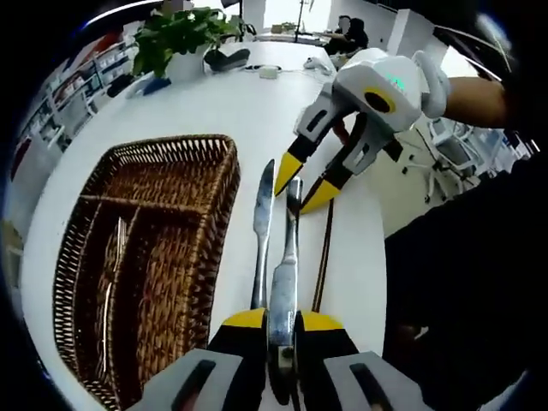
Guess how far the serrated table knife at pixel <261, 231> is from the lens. Close to 7.4 in.
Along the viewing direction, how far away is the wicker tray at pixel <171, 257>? The camera is 6.3 in from the wicker tray at pixel <171, 257>.
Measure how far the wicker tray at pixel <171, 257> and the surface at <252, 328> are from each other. Roughly 5.2 in in a straight line.
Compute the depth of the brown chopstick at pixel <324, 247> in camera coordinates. About 7.2 in from the camera.
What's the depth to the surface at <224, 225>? I'd estimate 7.0 in.
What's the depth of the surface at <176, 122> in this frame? About 10.9 in from the camera.
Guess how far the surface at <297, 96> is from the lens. Roughly 13.4 in from the viewpoint.
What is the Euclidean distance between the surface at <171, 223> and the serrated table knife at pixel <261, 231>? ~3.9 in
